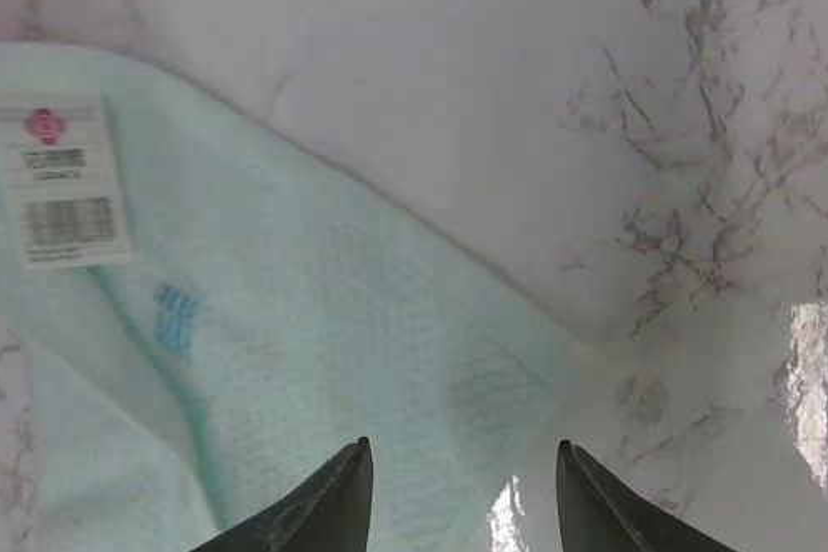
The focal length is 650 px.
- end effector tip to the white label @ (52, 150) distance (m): 0.159
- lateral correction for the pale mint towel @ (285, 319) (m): left 0.052
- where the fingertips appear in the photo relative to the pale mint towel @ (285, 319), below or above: below
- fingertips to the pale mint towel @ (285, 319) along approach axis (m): 0.056
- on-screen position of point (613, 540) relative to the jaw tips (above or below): below
